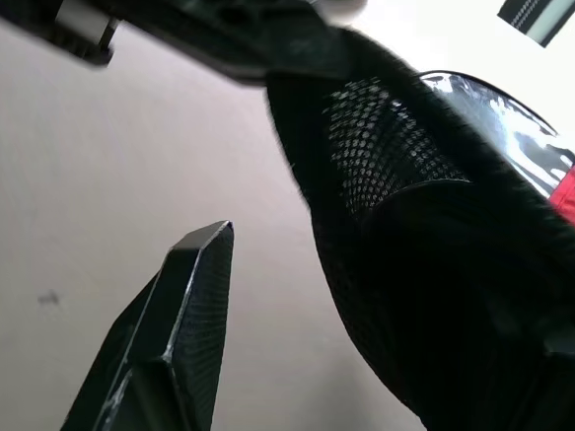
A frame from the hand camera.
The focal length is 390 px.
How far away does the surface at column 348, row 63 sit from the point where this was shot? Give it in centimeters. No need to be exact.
11

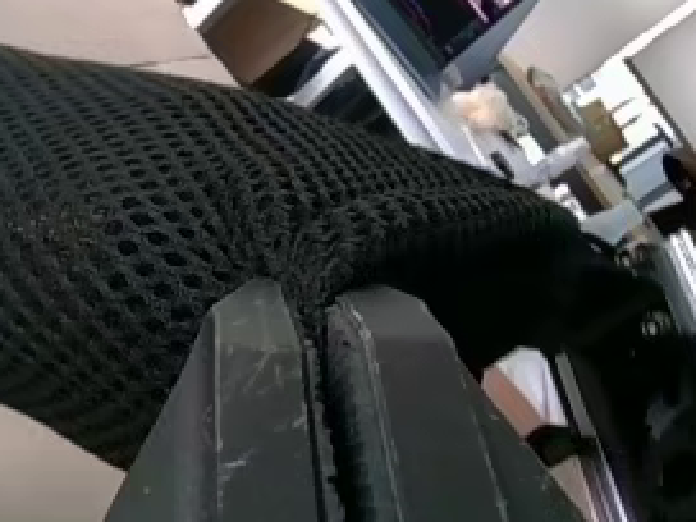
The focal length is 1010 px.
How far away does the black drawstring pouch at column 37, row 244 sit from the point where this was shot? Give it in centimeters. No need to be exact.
11

